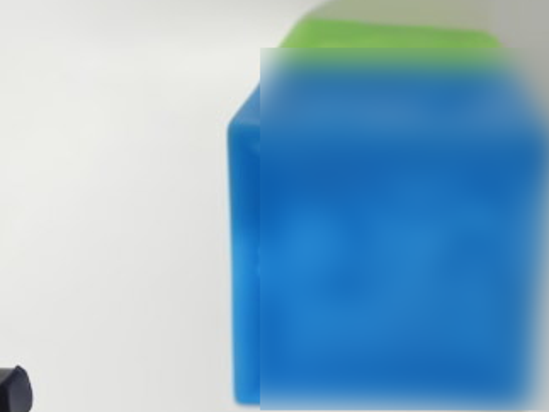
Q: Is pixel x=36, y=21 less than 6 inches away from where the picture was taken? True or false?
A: False.
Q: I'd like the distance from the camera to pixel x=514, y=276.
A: 147 millimeters.
